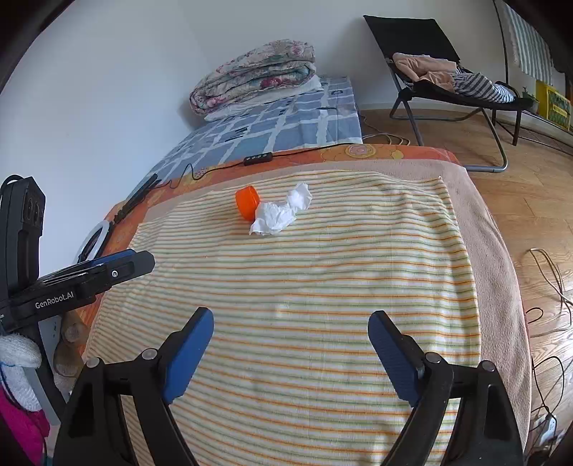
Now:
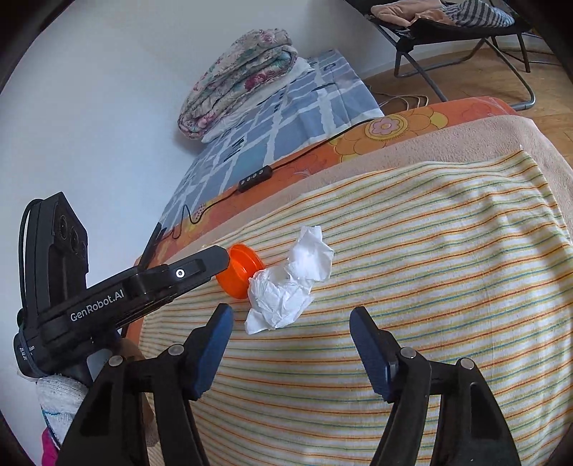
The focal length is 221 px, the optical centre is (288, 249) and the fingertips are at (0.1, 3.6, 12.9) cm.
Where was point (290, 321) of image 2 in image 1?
[281, 228]
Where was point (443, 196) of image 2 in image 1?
[377, 189]
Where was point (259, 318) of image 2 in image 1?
[262, 223]
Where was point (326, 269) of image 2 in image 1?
[306, 204]
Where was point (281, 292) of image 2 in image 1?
[280, 209]
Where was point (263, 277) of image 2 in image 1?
[270, 202]
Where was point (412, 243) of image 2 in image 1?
[354, 205]
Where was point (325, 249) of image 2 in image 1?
[308, 195]
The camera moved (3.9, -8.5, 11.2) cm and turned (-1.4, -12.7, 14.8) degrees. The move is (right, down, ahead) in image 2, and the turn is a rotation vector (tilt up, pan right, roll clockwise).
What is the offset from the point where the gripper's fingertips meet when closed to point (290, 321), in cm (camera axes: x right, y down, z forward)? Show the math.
Match in image 1: (281, 228)
Lens distortion: small
Without the rotation = (281, 228) rotated by (1.4, 12.7, -14.8) degrees = (324, 218)
Disparity in y = 218 - 321 = -103 px
Pixels from centre = 218 - 249 = -31 px
Depth = (focal length · move down - pixels from centre · move ahead) / disparity = (221 · (-8.5) - (-31) · 11.2) / (-103) = (-1878.5 - (-347.2)) / (-103) = -1531.3 / (-103) = 14.9 cm
Right of the camera ≈ 0.2 cm
Down from the camera ≈ 5.1 cm
From the fingertips = (right, down, depth) - fingertips = (0.2, 5.1, 14.9) - (0.1, 3.6, 12.9) = (0.1, 1.5, 2.0) cm
If I closed now, would that point be between the fingertips? no
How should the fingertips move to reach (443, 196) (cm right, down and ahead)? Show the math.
Match in image 1: (377, 189)
Lens distortion: too large to triangulate
Depth by eye ≈ 12.7 cm
Right of the camera ≈ 11.2 cm
Down from the camera ≈ -3.8 cm
From the fingertips = (right, down, depth) - fingertips = (11.2, -3.8, 12.7) - (0.1, 3.6, 12.9) = (11.1, -7.4, -0.2) cm
If I closed now, would that point be between the fingertips? no
